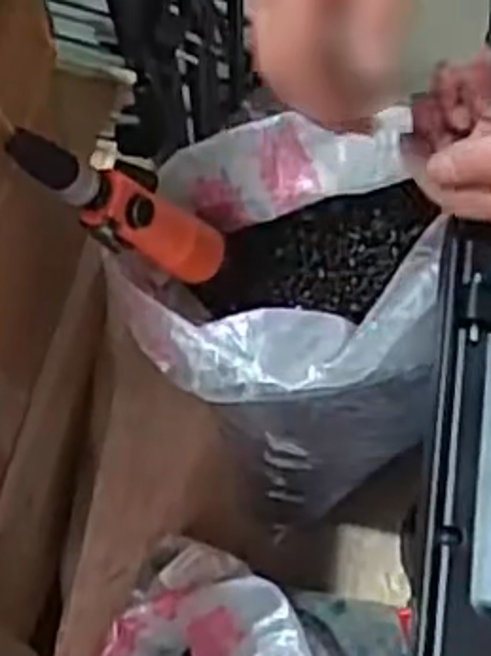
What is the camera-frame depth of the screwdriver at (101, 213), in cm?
64.8
